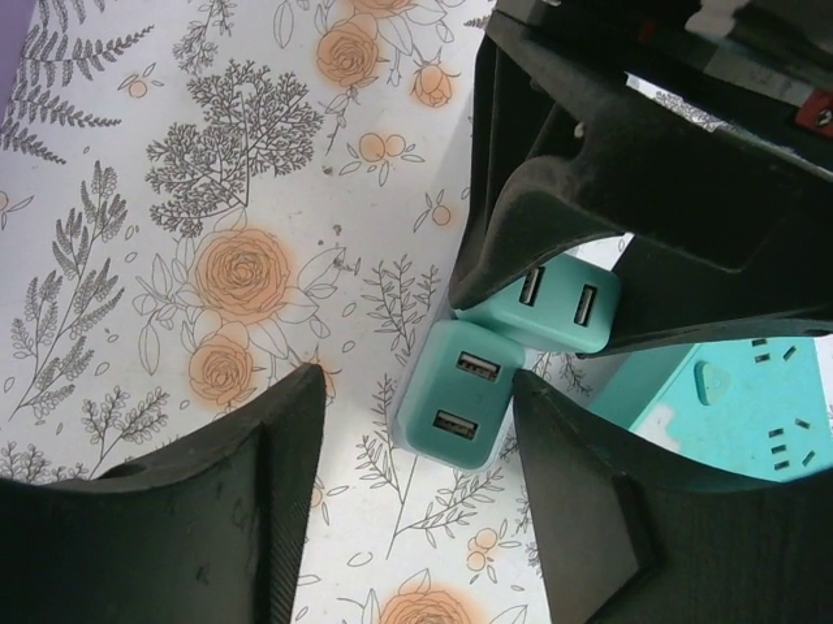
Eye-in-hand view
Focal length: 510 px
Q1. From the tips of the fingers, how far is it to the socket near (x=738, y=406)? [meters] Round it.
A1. about 0.13 meters

